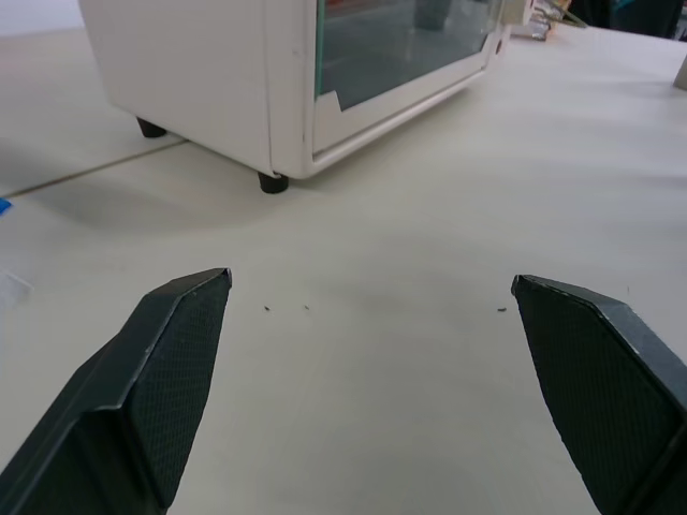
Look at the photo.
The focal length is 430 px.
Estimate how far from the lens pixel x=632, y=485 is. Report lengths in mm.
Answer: 63 millimetres.
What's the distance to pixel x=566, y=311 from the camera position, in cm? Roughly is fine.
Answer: 8 centimetres.
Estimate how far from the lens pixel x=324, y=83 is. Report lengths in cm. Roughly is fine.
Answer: 24 centimetres.
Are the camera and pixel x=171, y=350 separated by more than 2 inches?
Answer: Yes.
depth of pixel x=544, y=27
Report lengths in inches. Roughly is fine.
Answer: 23 inches.
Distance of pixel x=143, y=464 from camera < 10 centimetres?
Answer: Yes.
